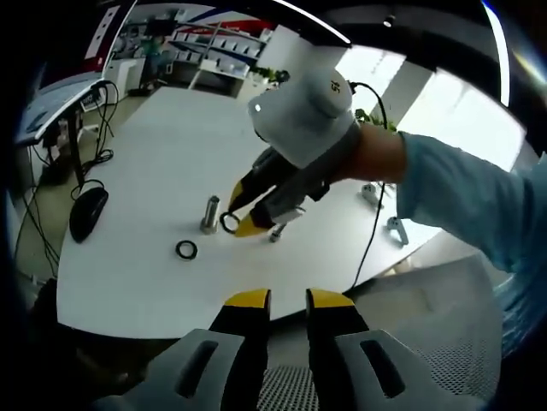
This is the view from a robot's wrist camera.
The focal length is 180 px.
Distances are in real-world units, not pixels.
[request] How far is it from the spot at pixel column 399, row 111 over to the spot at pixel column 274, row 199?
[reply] 139.1 inches
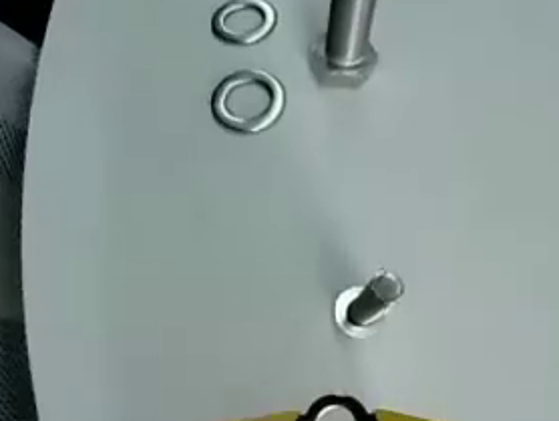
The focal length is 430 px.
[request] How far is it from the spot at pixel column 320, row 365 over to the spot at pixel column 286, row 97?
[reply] 4.9 inches
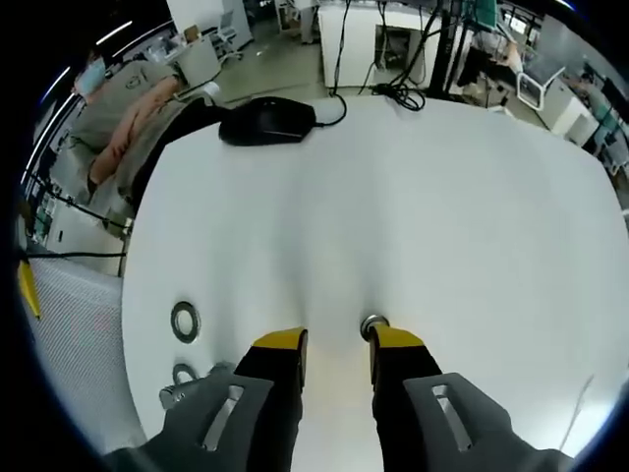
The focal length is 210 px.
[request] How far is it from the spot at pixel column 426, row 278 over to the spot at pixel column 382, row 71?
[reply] 87.4 inches
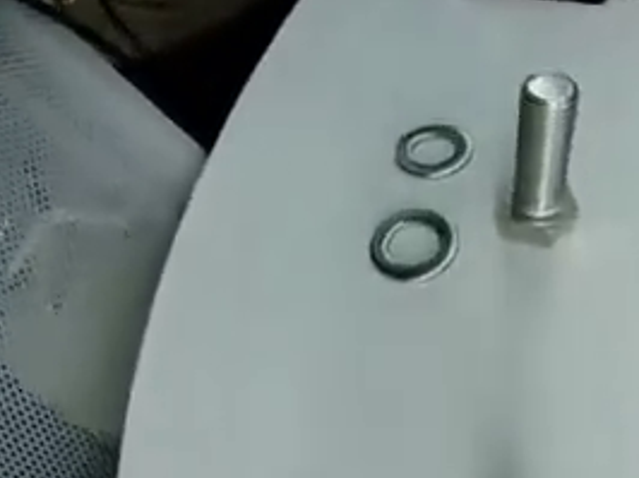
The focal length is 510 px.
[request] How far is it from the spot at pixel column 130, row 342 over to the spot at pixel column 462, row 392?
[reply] 7.1 inches
